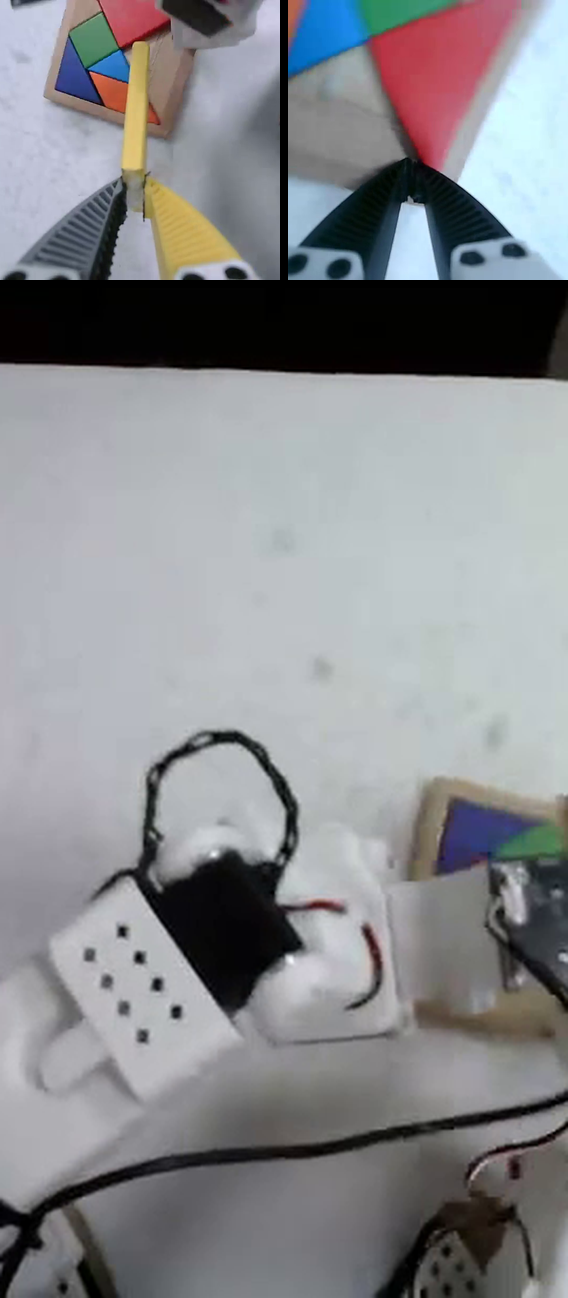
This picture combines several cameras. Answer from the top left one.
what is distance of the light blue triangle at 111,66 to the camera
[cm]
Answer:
~23.3 centimeters
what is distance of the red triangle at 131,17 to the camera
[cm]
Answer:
~22.1 centimeters
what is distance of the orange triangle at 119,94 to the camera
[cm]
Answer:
~23.3 centimeters
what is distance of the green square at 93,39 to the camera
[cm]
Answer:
~23.5 centimeters
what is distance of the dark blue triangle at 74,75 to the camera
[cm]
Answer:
~24.1 centimeters
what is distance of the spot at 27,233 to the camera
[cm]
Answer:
~27.5 centimeters
